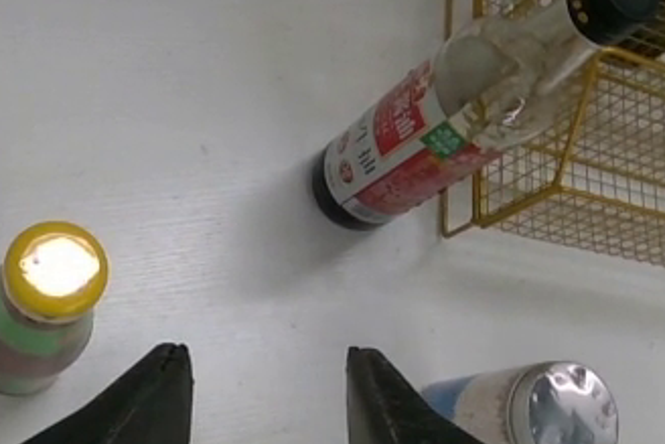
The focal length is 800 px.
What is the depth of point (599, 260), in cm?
60.6
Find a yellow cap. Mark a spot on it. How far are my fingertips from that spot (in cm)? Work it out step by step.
Where the fingertips would meet: pixel (268, 361), depth ≈ 14.9 cm
Yellow cap: pixel (57, 264), depth ≈ 25.9 cm
Ahead = object depth − fingertip depth = 25.9 − 14.9 = 11.0 cm
Right of the fingertips ≈ -7.3 cm
Down from the fingertips ≈ -2.0 cm
Total distance = √(ahead² + right² + down²) = √(11.0² + (-7.3)² + (-2.0)²) = 13.4 cm
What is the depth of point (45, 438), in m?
0.098
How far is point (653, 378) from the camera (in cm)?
59.9
